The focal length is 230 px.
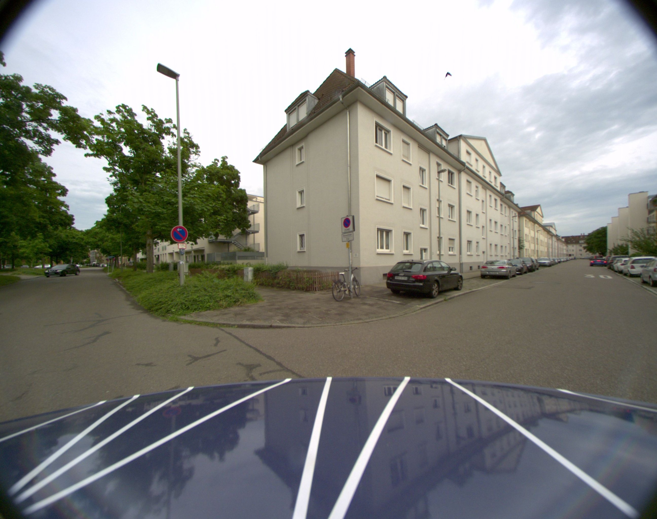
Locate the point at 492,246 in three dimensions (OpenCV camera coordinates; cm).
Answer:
(2082, -204, 2948)

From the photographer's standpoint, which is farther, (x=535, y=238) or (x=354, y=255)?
(x=535, y=238)

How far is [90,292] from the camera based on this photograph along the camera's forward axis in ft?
45.5

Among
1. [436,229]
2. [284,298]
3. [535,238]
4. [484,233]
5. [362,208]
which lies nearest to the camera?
[284,298]

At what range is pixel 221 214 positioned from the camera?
18.6 m

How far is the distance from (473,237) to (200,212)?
24736 mm

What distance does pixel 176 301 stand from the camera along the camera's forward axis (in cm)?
749

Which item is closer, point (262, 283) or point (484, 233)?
point (262, 283)

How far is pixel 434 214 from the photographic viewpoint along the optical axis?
1818 centimetres

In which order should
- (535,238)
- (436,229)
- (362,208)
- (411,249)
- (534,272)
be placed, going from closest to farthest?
(362,208) < (411,249) < (436,229) < (534,272) < (535,238)

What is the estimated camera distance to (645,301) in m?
8.95

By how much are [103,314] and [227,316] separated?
4.69 m

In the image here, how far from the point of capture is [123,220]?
81.8ft

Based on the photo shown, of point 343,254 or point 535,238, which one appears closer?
point 343,254

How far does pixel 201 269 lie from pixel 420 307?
70.1 ft

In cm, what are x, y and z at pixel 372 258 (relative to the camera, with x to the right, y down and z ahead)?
(240, -21, 1286)

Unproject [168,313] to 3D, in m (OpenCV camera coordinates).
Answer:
(-4.81, 1.54, 6.88)

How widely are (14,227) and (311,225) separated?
29768 mm

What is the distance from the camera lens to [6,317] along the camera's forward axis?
753 cm

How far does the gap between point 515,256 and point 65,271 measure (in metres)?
68.0

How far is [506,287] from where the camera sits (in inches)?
509

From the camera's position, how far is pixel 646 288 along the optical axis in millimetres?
12520

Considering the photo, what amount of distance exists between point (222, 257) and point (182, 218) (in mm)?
17842
